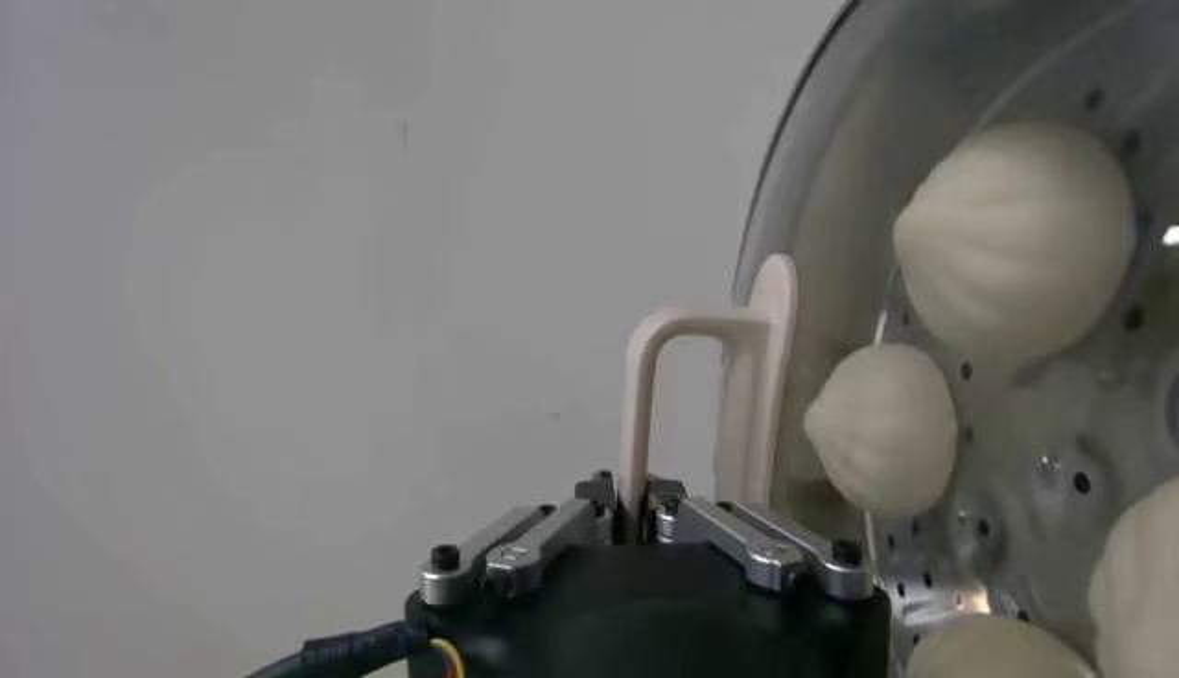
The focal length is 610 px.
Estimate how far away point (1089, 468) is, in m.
0.189
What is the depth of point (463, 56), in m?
0.474
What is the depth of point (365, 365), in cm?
51.7
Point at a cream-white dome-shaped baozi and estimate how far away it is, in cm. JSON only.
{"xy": [1017, 212], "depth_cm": 18.3}
